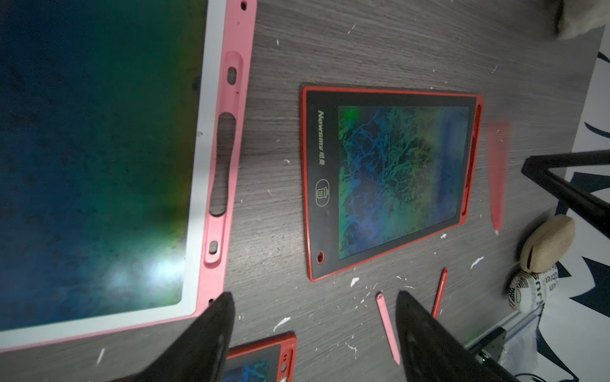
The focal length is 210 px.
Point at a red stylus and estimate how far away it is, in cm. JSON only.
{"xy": [443, 276], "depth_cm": 27.7}
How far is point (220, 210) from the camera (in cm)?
13.6
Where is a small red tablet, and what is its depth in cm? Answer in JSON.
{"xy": [390, 144], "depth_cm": 18.8}
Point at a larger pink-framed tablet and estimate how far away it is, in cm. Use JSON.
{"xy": [115, 100], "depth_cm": 10.2}
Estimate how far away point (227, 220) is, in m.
0.137
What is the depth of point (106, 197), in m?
0.107
